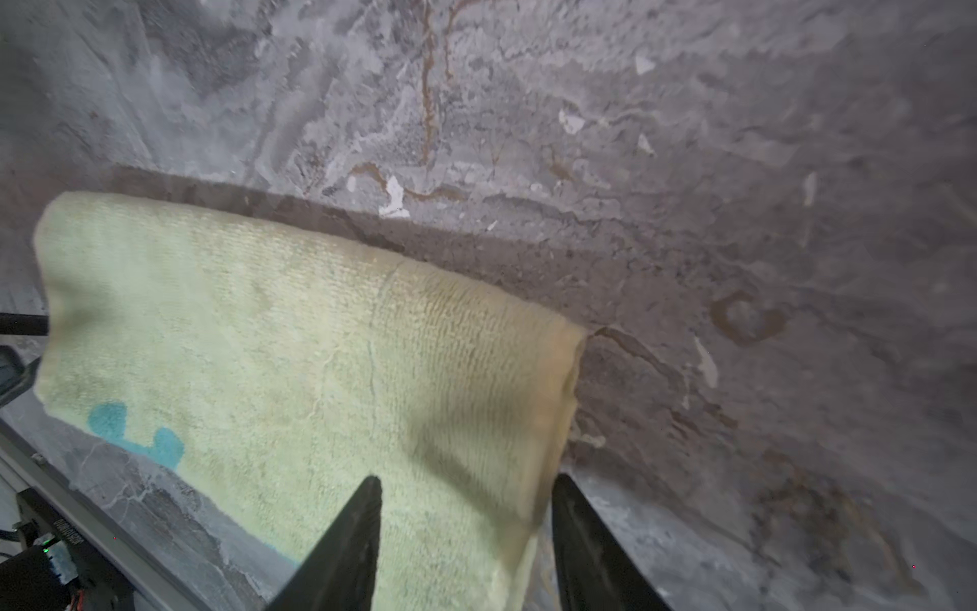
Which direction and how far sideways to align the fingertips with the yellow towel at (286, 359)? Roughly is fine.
6 cm left.
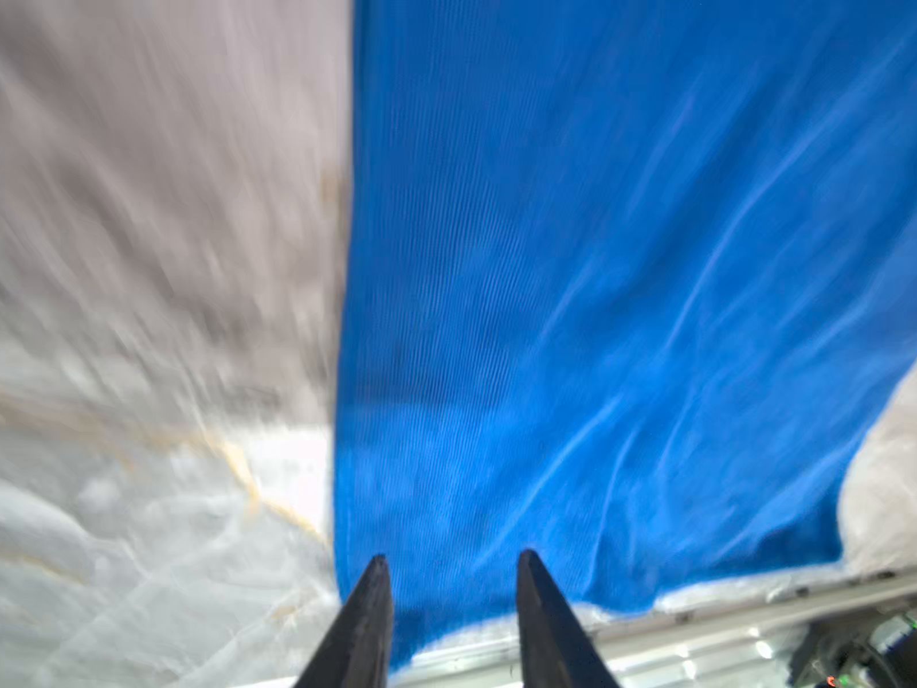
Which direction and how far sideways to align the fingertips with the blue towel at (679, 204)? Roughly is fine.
7 cm right.
